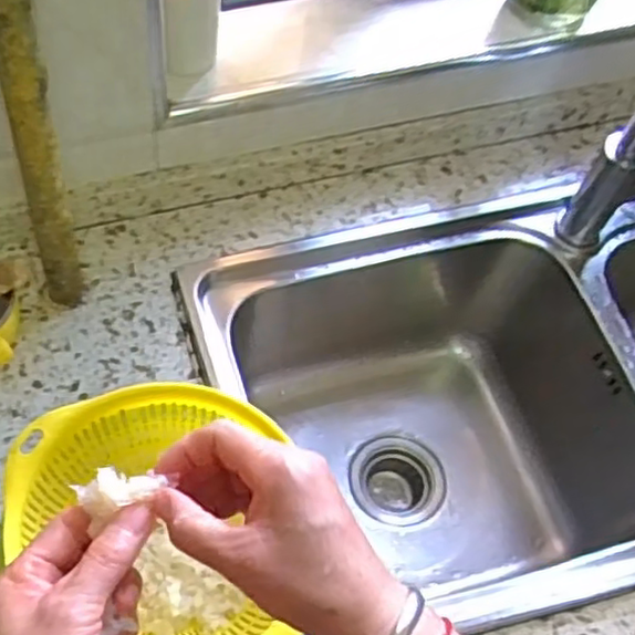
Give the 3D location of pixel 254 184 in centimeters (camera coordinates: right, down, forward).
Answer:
(-6.8, -12.9, 80.1)

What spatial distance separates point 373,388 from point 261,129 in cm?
35.1

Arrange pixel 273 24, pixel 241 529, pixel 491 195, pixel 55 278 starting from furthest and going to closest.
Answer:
1. pixel 491 195
2. pixel 273 24
3. pixel 55 278
4. pixel 241 529

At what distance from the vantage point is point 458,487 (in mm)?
899

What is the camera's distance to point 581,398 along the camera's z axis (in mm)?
824

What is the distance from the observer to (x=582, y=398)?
824 mm

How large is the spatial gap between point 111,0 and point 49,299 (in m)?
0.264

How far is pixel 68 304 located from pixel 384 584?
47.5 centimetres

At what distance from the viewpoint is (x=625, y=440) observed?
776 mm

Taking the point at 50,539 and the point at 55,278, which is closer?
the point at 50,539

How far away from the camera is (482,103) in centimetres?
84.3

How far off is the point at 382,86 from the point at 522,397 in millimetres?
368

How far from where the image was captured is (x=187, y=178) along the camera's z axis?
2.522ft

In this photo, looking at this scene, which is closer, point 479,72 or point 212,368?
point 212,368

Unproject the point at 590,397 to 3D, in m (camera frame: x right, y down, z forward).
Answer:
(0.271, 0.088, 0.814)

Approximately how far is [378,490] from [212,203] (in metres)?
0.408

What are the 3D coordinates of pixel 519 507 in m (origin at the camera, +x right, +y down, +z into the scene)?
(0.226, 0.221, 0.886)

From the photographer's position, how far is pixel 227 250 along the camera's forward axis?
0.769m

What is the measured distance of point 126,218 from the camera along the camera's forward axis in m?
0.774

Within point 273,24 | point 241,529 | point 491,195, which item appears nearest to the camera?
point 241,529

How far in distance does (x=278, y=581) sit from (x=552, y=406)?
59.8 centimetres

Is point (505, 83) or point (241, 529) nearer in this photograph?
point (241, 529)

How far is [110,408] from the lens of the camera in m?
0.549
